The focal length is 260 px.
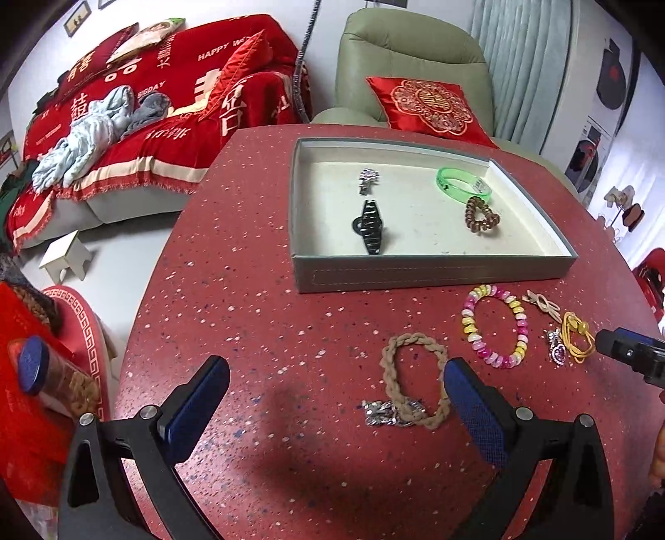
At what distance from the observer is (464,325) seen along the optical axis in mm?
170

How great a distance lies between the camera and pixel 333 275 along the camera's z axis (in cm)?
16.7

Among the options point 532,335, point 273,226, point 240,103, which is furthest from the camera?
point 240,103

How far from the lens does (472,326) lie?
16.2cm

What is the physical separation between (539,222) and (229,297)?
1.135ft

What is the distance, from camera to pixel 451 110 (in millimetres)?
690

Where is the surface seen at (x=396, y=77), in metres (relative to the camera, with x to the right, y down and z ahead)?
(0.245, -0.825, 0.758)

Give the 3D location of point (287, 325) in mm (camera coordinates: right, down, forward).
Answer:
(-32, 27, 166)

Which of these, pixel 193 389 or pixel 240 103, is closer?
pixel 193 389

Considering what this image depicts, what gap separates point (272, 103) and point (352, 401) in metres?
0.785

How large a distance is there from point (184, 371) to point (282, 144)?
350 millimetres

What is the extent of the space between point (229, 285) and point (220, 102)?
872 mm

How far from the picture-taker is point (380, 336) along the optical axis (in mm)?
163

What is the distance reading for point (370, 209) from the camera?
0.625ft

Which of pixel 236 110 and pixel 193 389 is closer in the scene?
pixel 193 389

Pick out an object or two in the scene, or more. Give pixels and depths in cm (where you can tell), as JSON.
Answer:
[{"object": "brown coil tie", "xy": [482, 216]}, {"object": "grey tray", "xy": [432, 272], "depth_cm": 17.4}, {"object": "beige braided bracelet", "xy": [412, 382]}, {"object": "small white stool", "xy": [67, 256]}, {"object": "green armchair", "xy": [407, 46]}, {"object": "green bangle", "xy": [464, 185]}]

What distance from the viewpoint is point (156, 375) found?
0.135 metres

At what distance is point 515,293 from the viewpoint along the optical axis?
0.191 metres
